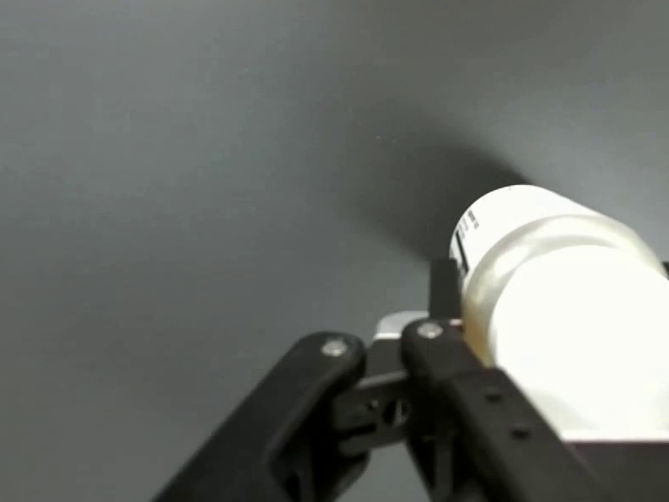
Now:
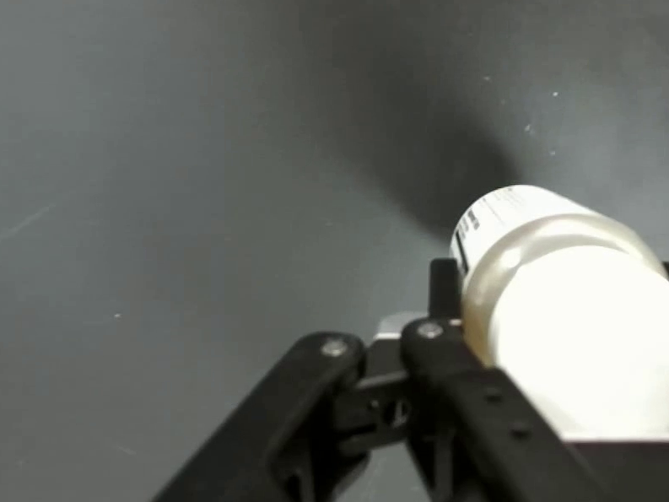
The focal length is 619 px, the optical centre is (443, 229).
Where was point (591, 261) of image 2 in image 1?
moved
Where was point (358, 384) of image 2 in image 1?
on the gripper
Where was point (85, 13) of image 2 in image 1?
hidden
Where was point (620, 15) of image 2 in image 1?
out of view
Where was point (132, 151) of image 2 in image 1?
hidden
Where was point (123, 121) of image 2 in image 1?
hidden
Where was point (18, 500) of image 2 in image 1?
out of view
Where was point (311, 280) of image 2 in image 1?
out of view
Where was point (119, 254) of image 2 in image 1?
out of view
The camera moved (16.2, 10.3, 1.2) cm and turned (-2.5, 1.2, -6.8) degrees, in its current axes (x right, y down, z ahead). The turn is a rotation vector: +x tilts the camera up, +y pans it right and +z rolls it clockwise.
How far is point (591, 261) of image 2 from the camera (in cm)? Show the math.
Same point in image 1: it moved, so can't triangulate
Depth by eye ≈ 13.7 cm
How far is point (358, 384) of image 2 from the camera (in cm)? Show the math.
Same point in image 1: it moves with the camera, so can't triangulate
Depth by eye ≈ 11.4 cm
